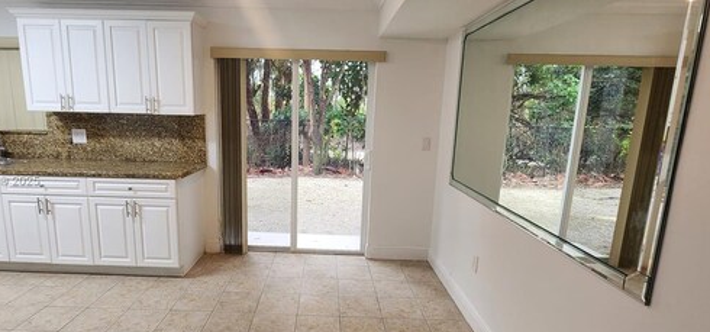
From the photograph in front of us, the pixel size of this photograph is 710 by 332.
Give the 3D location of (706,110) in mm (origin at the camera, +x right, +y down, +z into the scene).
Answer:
(939, -145, 1125)

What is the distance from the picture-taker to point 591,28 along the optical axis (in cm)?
160

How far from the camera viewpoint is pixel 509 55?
2302mm

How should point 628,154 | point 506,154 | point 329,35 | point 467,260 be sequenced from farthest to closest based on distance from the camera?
point 329,35
point 467,260
point 506,154
point 628,154

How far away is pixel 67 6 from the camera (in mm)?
3034

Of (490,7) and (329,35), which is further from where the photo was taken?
(329,35)

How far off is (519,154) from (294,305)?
1.79 m

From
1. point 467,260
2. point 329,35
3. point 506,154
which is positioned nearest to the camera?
point 506,154

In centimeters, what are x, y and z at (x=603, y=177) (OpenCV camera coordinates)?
(89, 5, 146)

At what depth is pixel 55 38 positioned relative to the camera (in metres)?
2.78

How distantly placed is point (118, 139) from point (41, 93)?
26.2 inches

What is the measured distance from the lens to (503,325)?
2.17 metres

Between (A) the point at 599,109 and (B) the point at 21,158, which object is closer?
(A) the point at 599,109

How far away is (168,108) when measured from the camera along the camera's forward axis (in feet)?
9.80

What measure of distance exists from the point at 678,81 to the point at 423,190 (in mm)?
2470

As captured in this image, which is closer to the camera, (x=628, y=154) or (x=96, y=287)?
(x=628, y=154)

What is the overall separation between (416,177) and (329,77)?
124 centimetres

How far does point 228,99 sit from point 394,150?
160 cm

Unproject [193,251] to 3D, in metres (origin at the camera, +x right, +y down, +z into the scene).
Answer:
(-1.46, 0.77, 3.21)

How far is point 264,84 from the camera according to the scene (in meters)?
3.48

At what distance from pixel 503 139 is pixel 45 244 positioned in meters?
3.51

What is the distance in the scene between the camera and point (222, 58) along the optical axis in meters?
3.27

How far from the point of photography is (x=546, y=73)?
76.1 inches
